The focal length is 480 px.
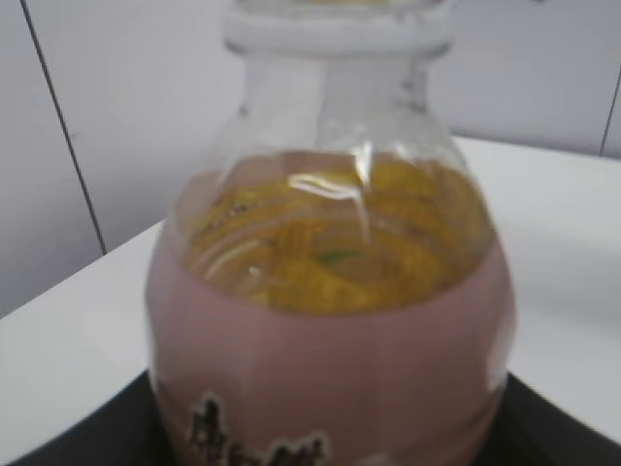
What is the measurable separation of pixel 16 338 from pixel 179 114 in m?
0.306

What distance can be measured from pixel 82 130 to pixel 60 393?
0.277m

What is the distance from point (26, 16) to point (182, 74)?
0.561 feet

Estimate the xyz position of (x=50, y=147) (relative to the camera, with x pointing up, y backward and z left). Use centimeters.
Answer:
(6.8, -46.7, 25.2)

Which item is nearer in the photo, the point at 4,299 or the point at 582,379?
the point at 582,379

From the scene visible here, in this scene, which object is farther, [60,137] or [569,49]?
[569,49]

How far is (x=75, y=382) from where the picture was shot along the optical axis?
0.321 meters

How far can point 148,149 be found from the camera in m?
0.555

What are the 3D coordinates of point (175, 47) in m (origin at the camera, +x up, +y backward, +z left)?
(0.192, -0.542, 0.153)

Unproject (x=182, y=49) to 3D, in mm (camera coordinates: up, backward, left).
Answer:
(191, -550, 146)

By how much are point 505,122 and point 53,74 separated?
0.528 metres

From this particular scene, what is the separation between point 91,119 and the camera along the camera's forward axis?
1.619 ft

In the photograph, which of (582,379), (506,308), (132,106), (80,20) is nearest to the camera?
(582,379)

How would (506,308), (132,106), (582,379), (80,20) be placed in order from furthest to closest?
1. (132,106)
2. (80,20)
3. (506,308)
4. (582,379)

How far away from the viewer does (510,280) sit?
378mm

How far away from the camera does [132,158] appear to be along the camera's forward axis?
541mm

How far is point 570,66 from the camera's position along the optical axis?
1.836 ft

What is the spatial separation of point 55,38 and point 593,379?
50.8 centimetres

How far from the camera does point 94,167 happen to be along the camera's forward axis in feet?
1.667

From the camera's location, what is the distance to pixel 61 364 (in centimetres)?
33.7

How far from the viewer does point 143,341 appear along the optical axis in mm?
352

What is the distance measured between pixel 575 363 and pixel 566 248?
0.135 meters

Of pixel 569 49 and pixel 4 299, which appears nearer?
pixel 4 299
